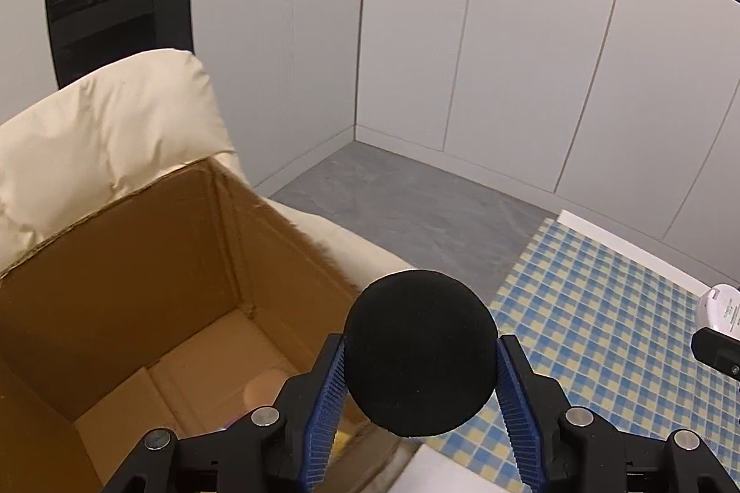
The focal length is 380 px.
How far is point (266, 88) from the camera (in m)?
1.042
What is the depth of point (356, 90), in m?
1.492
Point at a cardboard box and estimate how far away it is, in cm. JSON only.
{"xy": [143, 318], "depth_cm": 31.6}
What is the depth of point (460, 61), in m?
1.219
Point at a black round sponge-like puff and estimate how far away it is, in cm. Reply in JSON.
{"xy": [420, 340], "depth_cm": 10.6}
